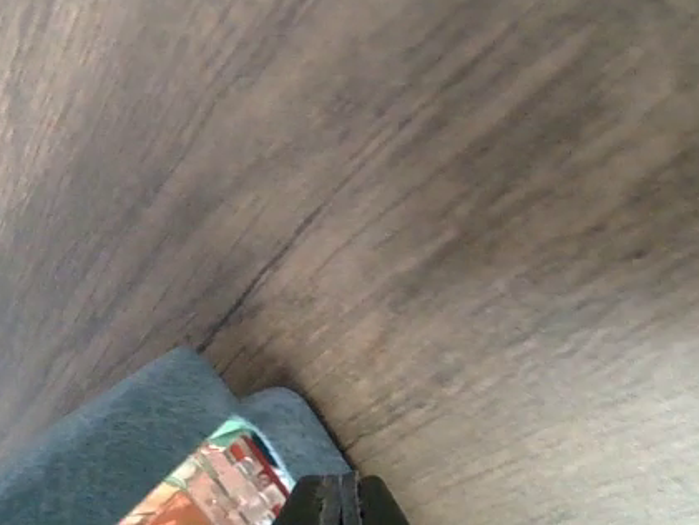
Along the camera's viewing axis, the spot at x=329, y=449 is 14 cm out.
Along the camera's viewing axis, the spot at x=557, y=203 is 10 cm out.
Measured from the camera, the spot at x=307, y=245 is 13 cm away.
The spot at x=34, y=374 lies at roughly 20 cm from the camera.
The distance separating the spot at x=636, y=251 and the spot at x=34, y=374 is roughly 18 cm.
From the lens, the spot at x=72, y=30 is about 14 cm away.
From the camera's viewpoint, the farther of the spot at x=432, y=490 and the spot at x=636, y=251 is the spot at x=432, y=490.
